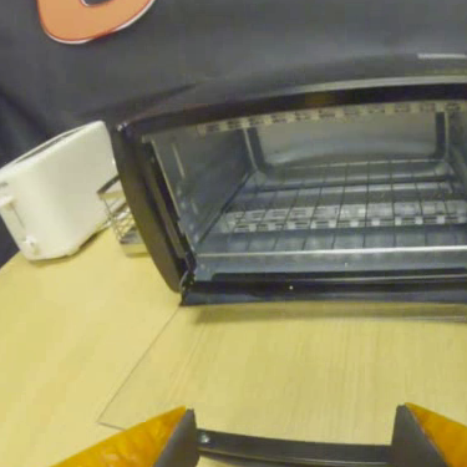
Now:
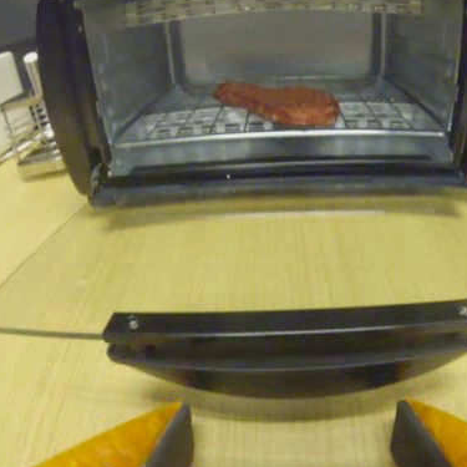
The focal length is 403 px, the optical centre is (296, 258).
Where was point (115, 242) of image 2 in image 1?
[200, 336]
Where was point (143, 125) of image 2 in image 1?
[225, 221]
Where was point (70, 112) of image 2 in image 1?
[156, 230]
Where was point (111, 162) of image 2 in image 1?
[195, 268]
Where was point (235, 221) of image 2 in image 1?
[299, 323]
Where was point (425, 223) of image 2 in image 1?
[456, 334]
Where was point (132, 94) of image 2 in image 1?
[213, 194]
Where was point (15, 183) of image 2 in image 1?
[119, 257]
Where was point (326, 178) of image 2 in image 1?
[375, 291]
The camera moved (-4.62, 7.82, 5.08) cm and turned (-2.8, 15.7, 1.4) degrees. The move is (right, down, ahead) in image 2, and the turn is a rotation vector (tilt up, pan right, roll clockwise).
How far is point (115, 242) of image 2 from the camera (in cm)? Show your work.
Same point in image 1: (200, 336)
Lens distortion: too large to triangulate
Depth ~ 25.9 cm
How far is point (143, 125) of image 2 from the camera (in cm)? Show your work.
Same point in image 1: (225, 221)
Lens distortion: too large to triangulate
Depth ~ 30.4 cm
